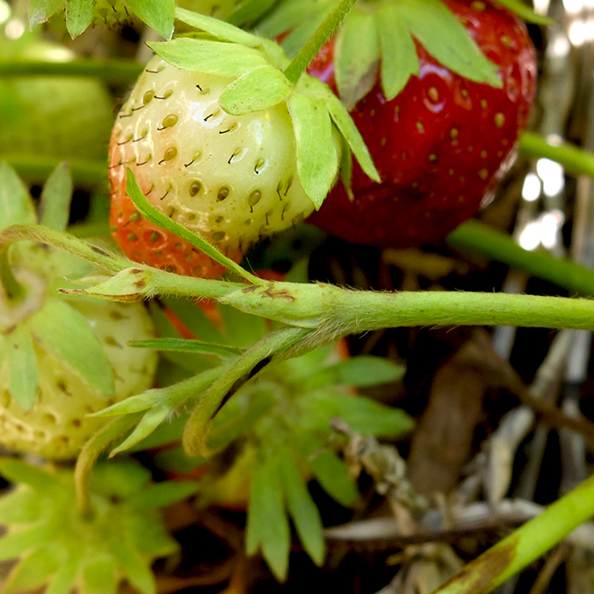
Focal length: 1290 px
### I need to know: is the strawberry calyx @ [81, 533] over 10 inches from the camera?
no

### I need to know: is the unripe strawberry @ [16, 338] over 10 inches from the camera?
no

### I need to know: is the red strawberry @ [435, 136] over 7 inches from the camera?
no

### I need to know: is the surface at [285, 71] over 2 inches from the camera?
yes

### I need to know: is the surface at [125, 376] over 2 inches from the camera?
yes

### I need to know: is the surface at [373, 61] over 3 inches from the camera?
yes

